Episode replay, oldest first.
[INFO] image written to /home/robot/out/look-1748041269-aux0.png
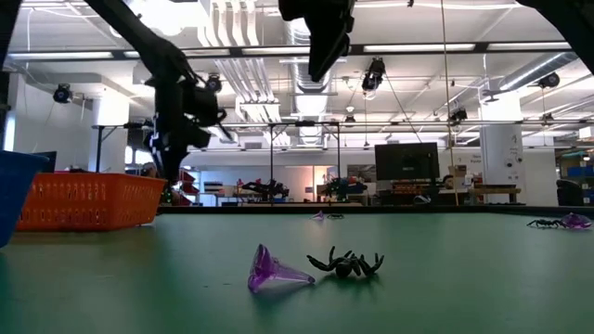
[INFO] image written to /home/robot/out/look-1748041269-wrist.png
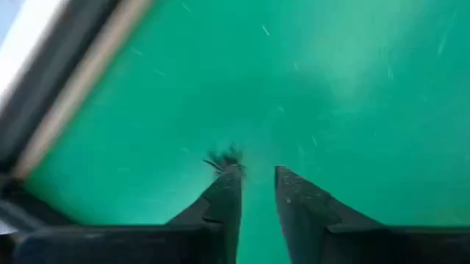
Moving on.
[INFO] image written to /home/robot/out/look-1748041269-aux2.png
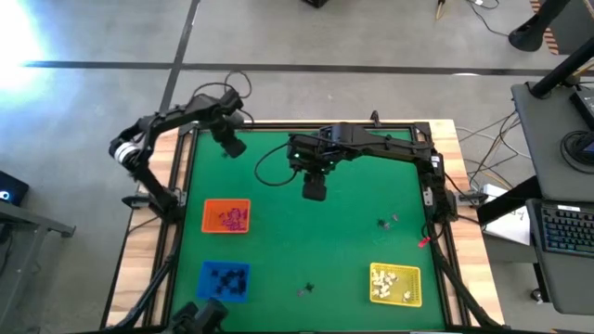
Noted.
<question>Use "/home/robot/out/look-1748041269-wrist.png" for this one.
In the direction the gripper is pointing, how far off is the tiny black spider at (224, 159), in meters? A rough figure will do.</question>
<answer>0.06 m along the approach axis.</answer>
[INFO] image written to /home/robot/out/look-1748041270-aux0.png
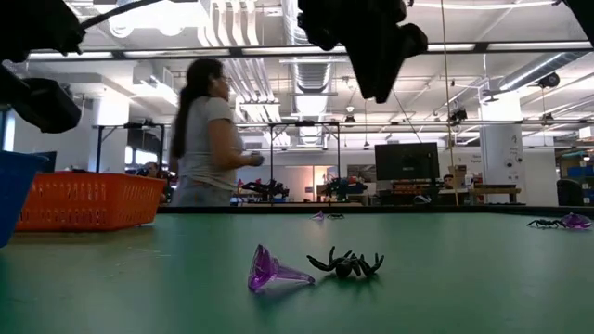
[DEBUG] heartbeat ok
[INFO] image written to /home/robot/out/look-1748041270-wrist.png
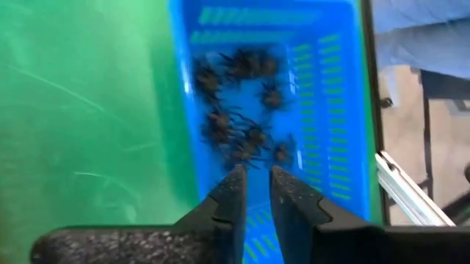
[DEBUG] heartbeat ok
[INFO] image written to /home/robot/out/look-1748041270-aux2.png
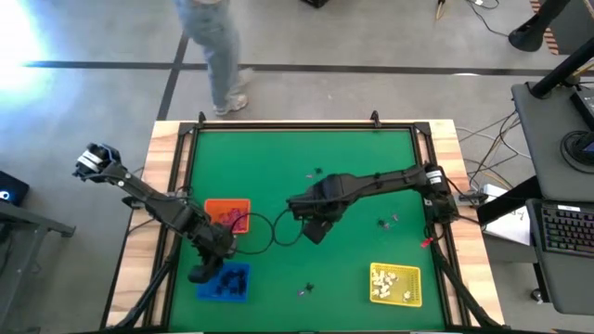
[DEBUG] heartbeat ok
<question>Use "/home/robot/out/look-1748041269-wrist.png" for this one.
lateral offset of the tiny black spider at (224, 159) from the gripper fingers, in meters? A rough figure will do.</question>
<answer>0.02 m to the left, roughly.</answer>
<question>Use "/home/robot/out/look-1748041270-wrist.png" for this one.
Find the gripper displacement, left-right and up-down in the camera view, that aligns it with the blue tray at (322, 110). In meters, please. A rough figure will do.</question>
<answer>It needs 0.05 m to the right and 0.01 m up.</answer>
